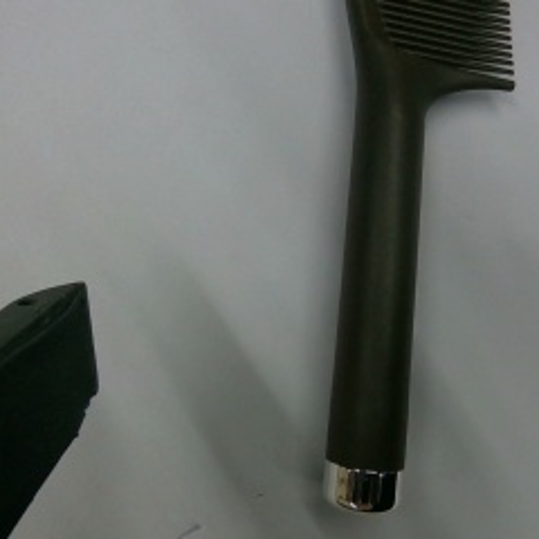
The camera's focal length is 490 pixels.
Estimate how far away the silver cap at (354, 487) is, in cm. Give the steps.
Actual span ~ 1.6 cm
Endpoints: (325, 483), (393, 494)
Apparent span = sqrt((393 - 325)**2 + (494 - 483)**2) = 69 px
Distance from the camera = focal length * actual span / apparent span = 490 * 1.6 / 69 = 11.4 cm
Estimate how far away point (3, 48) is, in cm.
13.3
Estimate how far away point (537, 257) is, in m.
0.137
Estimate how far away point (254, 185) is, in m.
0.134
